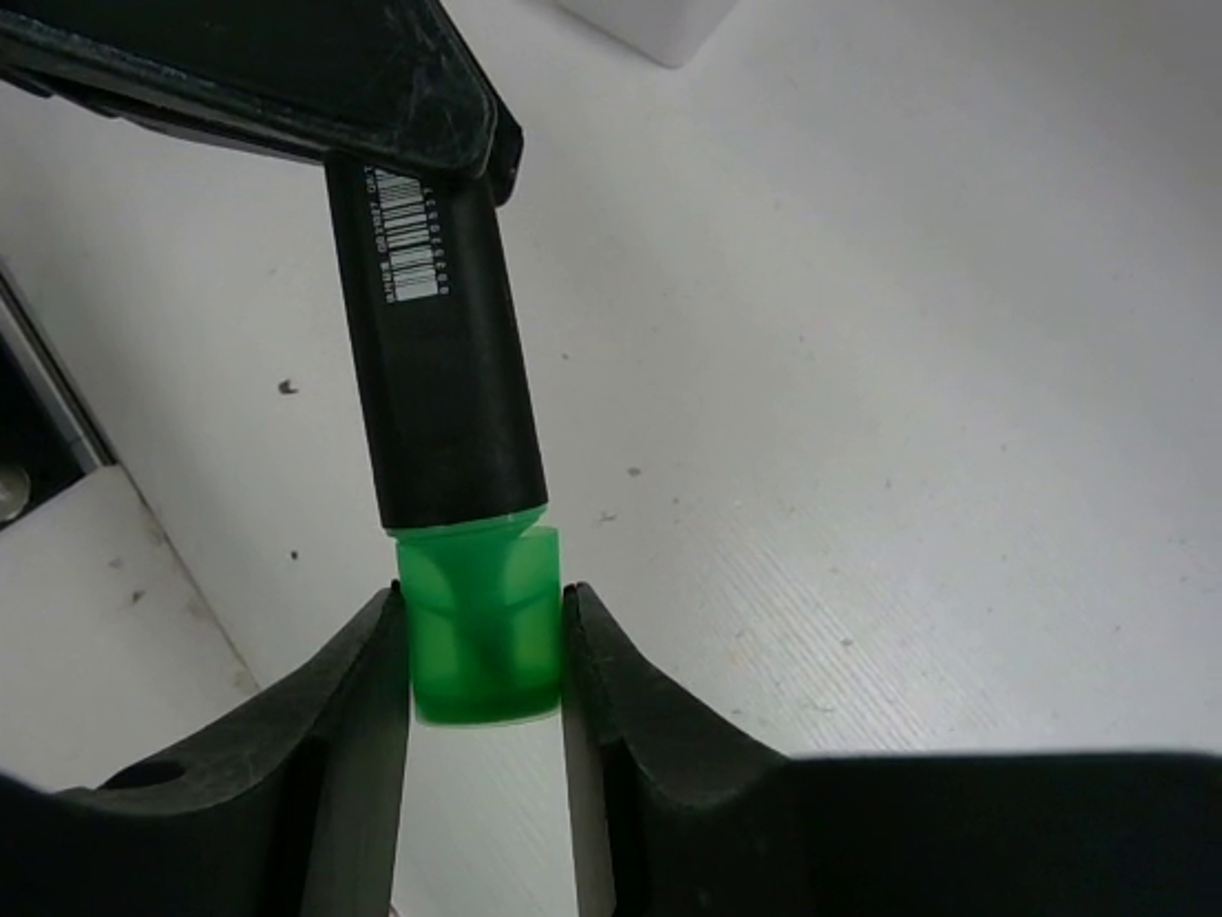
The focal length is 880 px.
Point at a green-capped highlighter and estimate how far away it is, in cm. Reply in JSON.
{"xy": [454, 445], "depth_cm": 12.7}
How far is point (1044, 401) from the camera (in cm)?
44.4
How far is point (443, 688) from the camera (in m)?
0.134
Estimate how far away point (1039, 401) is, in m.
0.444
